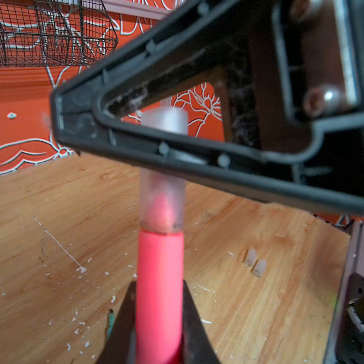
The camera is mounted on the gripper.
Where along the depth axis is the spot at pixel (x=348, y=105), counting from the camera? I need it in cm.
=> About 4.8 cm.
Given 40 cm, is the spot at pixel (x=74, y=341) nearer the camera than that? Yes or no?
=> Yes.
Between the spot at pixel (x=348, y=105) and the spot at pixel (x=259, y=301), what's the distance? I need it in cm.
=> About 41.2 cm.
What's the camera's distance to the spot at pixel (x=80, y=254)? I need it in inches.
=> About 14.6 in.
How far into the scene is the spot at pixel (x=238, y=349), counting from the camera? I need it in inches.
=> About 12.7 in.
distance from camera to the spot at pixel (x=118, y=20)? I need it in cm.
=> About 57.5 cm.
